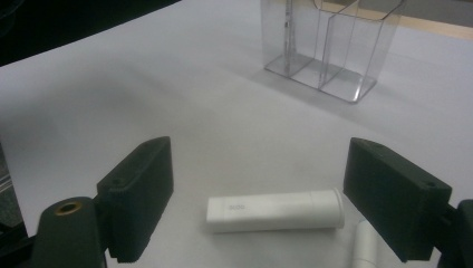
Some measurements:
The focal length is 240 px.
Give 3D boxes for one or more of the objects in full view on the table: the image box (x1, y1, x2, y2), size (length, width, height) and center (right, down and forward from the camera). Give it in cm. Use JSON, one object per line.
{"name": "white cylindrical tube", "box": [206, 189, 345, 232], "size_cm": [8.6, 2.1, 2.6], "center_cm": [2.5, 5.6, 16.5]}

